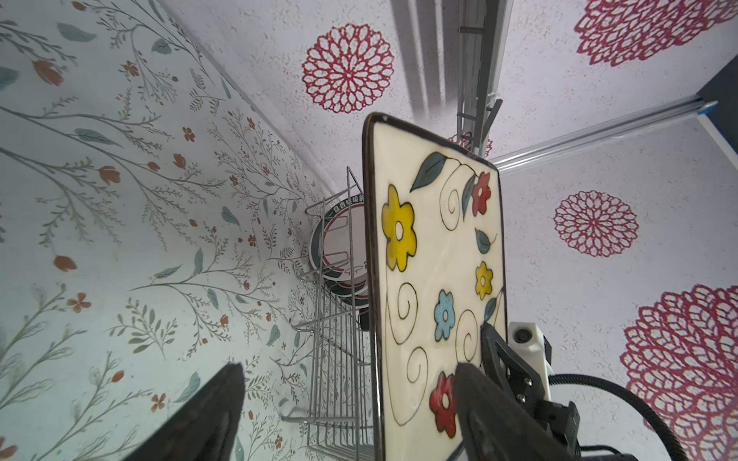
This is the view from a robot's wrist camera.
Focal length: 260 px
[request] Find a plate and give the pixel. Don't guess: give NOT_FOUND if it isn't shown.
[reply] column 438, row 280
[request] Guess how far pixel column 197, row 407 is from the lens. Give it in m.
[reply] Approx. 0.068 m.
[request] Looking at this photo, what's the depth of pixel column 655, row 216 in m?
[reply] Approx. 0.696 m.
